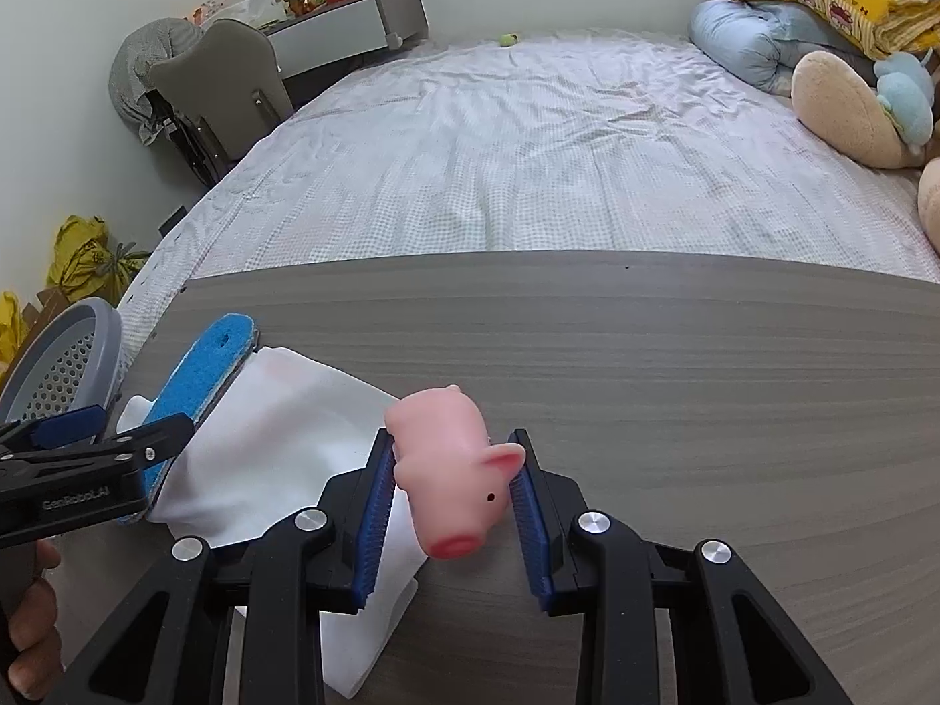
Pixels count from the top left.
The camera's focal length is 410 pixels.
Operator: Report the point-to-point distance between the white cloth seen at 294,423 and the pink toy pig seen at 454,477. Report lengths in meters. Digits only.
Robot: 0.093
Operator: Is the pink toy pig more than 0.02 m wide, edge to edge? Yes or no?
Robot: yes
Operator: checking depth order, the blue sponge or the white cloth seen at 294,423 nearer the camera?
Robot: white cloth
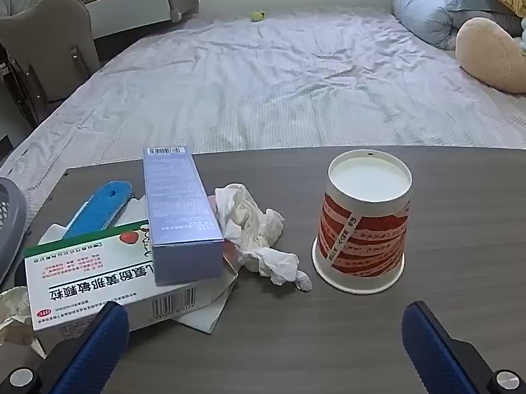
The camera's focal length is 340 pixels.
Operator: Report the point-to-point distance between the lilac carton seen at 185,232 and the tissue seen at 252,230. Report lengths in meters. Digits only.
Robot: 0.068
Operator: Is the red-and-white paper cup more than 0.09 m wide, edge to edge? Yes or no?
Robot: no
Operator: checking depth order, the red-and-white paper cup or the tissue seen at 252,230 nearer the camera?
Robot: red-and-white paper cup
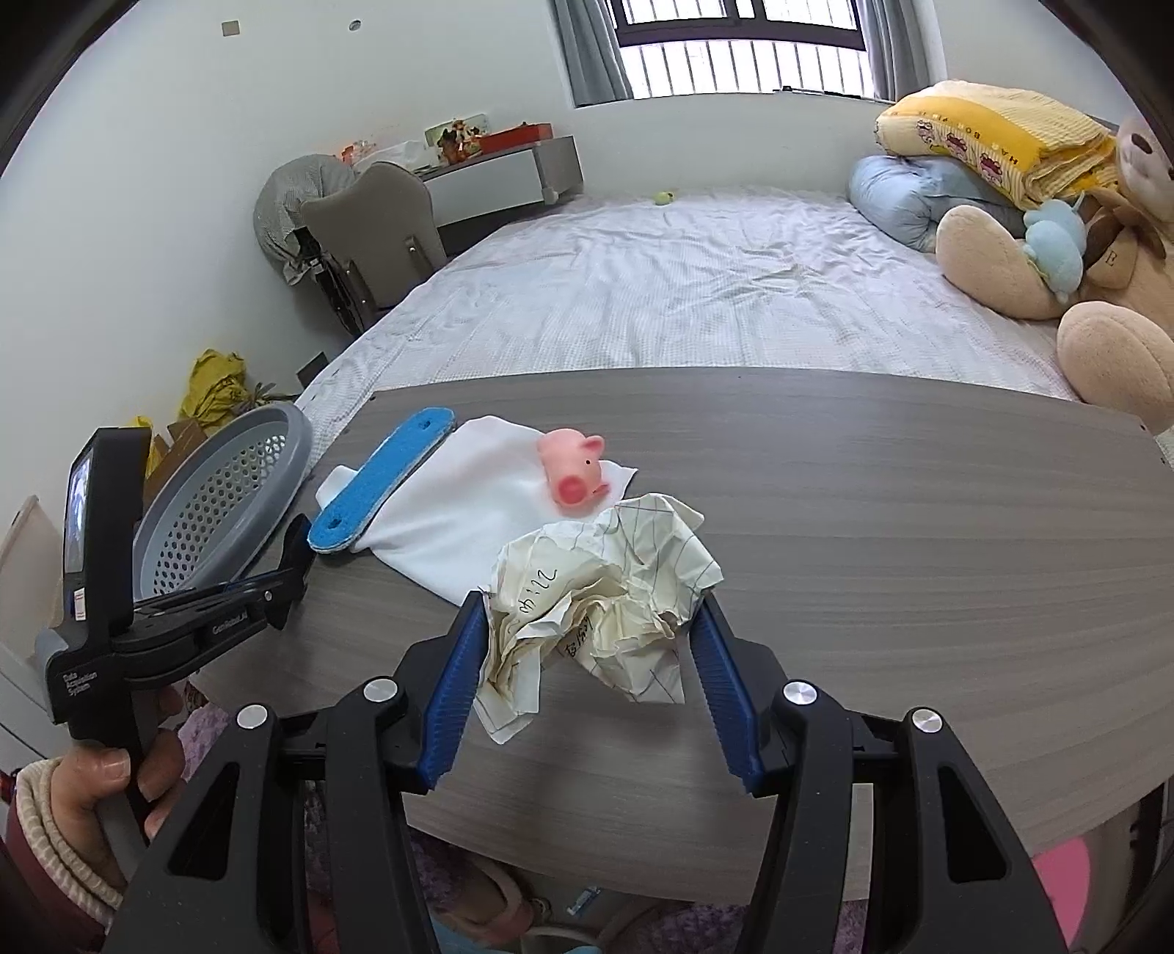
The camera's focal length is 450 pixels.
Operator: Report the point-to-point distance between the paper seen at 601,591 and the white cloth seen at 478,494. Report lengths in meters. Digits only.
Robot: 0.157
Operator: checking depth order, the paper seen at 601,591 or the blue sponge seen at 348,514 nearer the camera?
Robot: paper
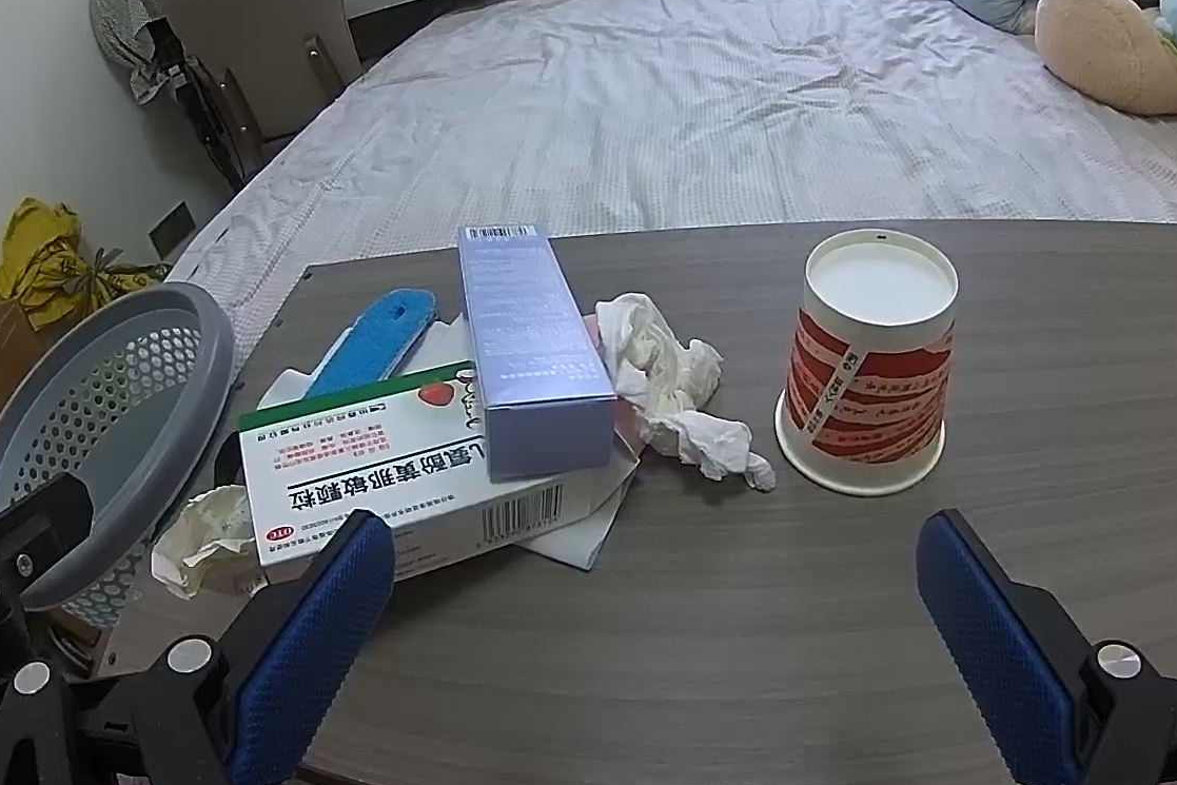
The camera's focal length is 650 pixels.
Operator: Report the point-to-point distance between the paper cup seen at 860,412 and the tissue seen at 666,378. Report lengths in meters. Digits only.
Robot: 0.083
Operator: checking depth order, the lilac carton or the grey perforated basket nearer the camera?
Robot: lilac carton
